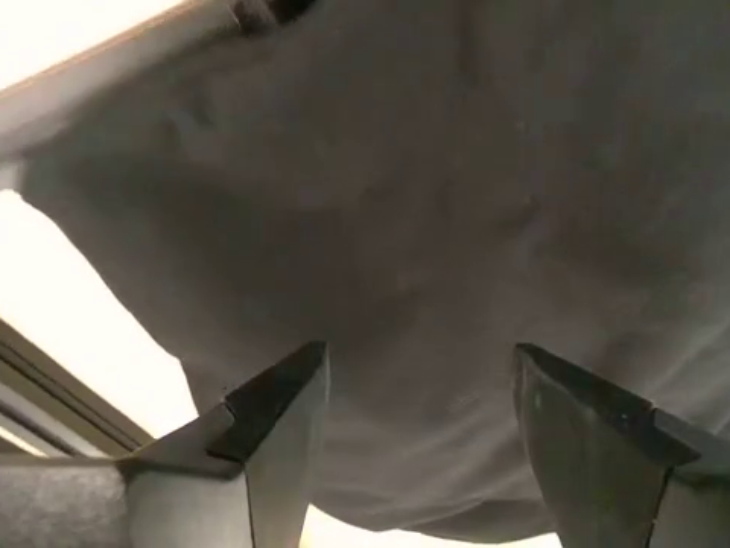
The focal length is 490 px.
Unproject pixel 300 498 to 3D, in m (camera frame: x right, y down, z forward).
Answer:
(-0.011, 0.037, 0.080)

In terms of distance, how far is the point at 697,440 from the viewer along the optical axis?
6.2 centimetres

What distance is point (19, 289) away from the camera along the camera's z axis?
6.16 inches

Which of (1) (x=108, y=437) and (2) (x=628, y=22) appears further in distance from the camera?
(1) (x=108, y=437)

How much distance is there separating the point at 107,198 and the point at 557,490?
0.409 feet

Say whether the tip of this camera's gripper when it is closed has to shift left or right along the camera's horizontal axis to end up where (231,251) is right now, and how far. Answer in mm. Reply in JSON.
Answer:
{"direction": "left", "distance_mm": 51}

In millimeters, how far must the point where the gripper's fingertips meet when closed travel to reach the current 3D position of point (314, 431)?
31

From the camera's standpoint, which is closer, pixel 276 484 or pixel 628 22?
pixel 276 484

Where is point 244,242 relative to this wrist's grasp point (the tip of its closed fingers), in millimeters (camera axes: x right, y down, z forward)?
(-47, -29, 33)

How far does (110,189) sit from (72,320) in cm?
6.4

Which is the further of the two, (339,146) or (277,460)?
(339,146)

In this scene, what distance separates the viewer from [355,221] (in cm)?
14.3

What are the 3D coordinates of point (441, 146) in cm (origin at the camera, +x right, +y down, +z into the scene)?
(2.1, -3.4, 13.3)

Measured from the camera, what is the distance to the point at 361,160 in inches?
5.16

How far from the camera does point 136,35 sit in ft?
0.357

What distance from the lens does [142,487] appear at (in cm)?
3.5

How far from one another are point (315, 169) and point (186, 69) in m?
0.038

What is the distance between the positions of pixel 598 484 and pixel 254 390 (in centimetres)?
5.4

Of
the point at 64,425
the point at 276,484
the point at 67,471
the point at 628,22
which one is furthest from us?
the point at 64,425

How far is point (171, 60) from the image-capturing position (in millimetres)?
112

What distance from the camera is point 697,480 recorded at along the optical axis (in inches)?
2.06

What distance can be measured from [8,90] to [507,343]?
0.163m

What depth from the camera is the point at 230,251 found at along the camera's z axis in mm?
143

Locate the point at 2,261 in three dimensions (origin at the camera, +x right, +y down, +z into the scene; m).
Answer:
(-0.108, -0.004, 0.148)

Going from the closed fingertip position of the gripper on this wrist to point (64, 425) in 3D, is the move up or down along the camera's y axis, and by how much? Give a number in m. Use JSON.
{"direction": "down", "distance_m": 0.040}

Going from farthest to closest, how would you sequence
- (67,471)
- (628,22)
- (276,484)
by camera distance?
(628,22) > (276,484) > (67,471)
